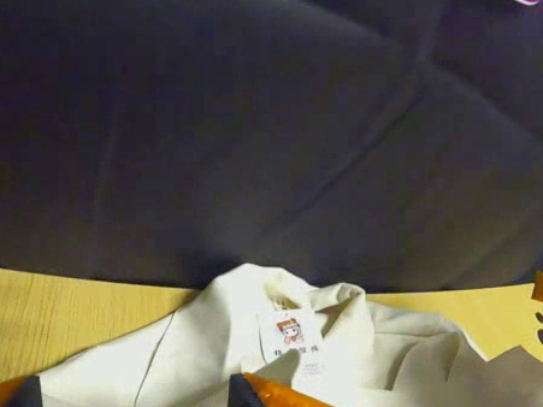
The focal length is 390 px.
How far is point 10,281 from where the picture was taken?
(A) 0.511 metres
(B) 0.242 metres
B

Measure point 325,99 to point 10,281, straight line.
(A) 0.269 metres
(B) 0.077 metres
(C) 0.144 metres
A

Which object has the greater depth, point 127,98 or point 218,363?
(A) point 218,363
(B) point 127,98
A

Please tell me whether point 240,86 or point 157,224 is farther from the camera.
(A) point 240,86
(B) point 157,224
B

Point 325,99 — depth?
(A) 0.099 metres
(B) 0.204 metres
B

